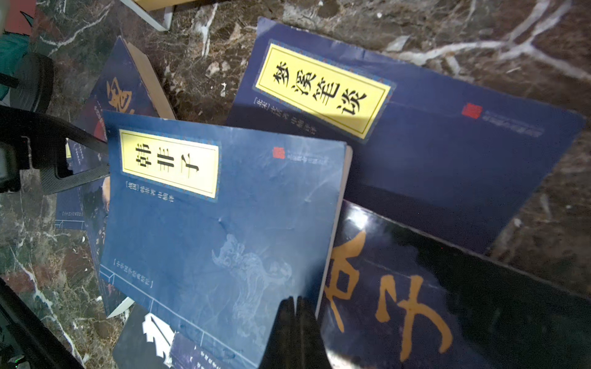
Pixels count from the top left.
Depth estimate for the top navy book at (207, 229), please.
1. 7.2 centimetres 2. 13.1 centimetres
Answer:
2
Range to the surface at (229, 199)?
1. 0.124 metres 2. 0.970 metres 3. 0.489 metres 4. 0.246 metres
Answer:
1
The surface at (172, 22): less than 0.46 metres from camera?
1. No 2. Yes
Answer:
2
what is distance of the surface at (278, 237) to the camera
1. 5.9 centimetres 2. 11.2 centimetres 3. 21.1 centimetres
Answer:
2
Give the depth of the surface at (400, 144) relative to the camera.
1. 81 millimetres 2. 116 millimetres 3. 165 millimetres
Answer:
2
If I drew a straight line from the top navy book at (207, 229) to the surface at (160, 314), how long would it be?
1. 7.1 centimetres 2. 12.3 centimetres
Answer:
1
